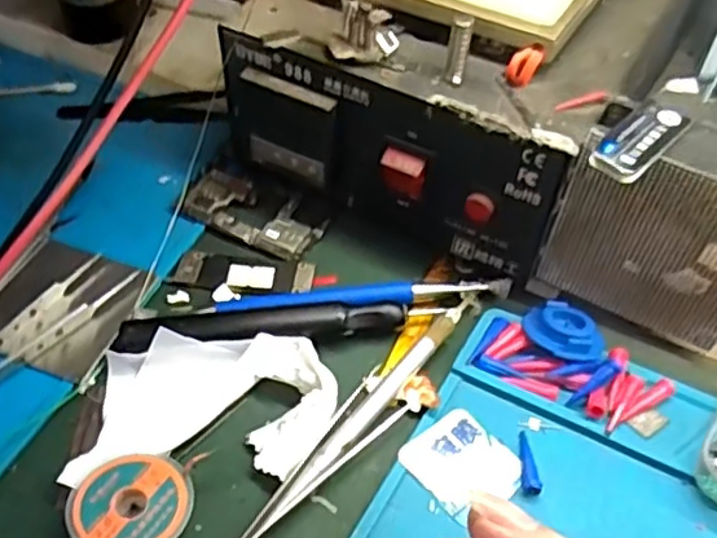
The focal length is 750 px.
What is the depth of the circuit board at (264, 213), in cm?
37.3
